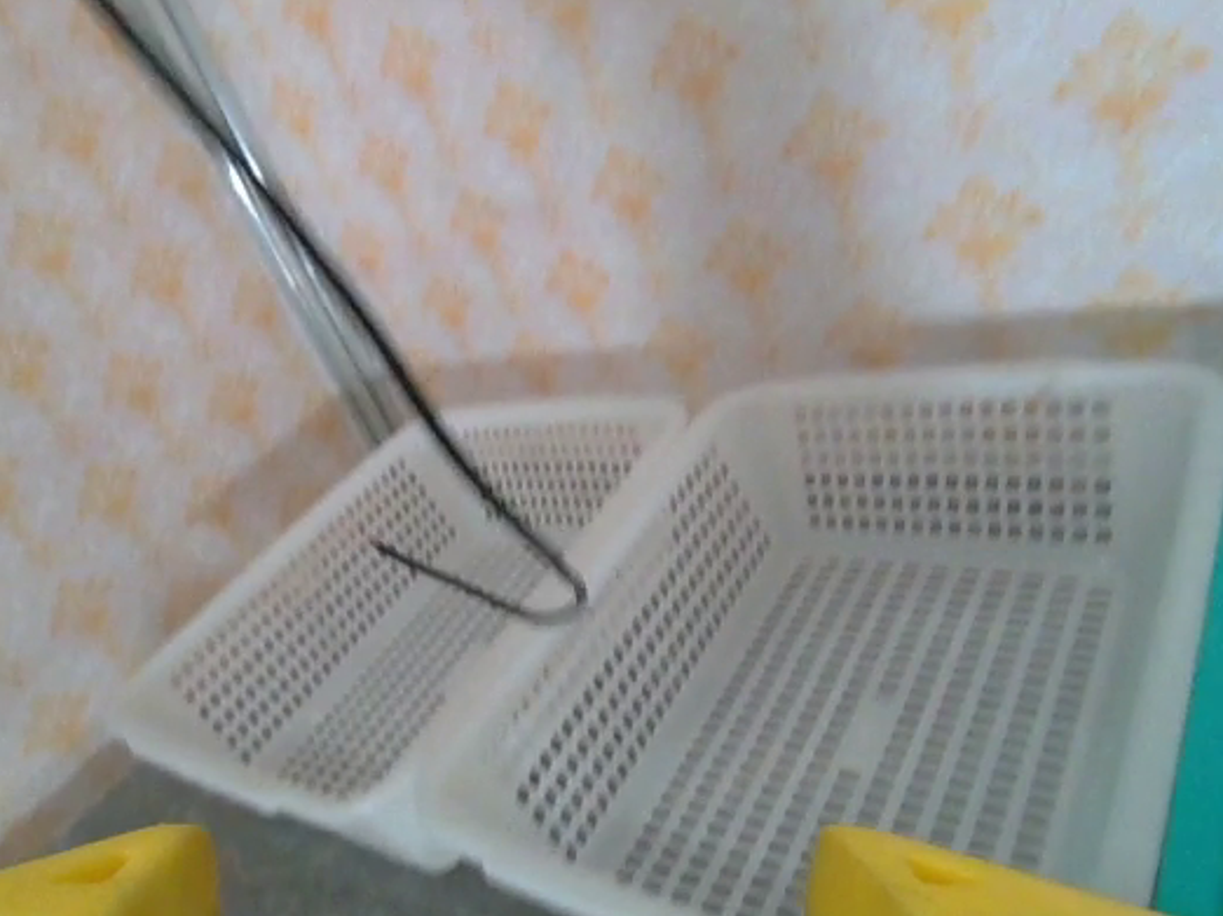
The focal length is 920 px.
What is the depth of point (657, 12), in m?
0.53
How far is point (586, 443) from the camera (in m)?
0.65
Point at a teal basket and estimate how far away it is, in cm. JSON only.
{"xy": [1207, 849], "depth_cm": 25.1}
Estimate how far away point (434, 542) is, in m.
0.74
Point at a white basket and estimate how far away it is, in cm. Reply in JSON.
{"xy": [900, 603], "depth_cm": 50.7}
